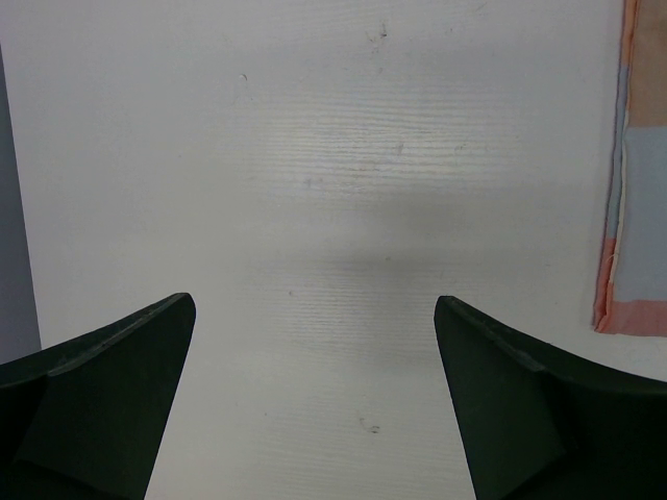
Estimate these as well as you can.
(1) From where this photo was taken, how far away is point column 448, row 238? No need to be exact. Tell me briefly.
Solution: Approximately 27 cm.
(2) Tell me the distance between the camera and point column 459, row 127. No need to be exact. Answer in a sentence.
Solution: It's 26 cm away.
(3) What's the depth to point column 302, row 471? No need to be exact. Answer in a sentence.
Solution: It's roughly 32 cm from the lens.
(4) Which one is closer to the lens, point column 543, row 247 or point column 500, row 411, in this image? Answer in a sentence.
Solution: Point column 500, row 411 is in front.
(5) Camera-to-point column 399, row 335 range? No need to be exact. Tell me briefly.
Solution: Maybe 29 cm.
(6) Checking: how far is point column 306, row 344 from my camera right now? No need to be exact. Tell me briefly.
Solution: Maybe 30 cm.
(7) For the log: distance between point column 306, row 344 and point column 543, row 247? No need to be exact. Tell me briefly.
Solution: Close to 17 cm.
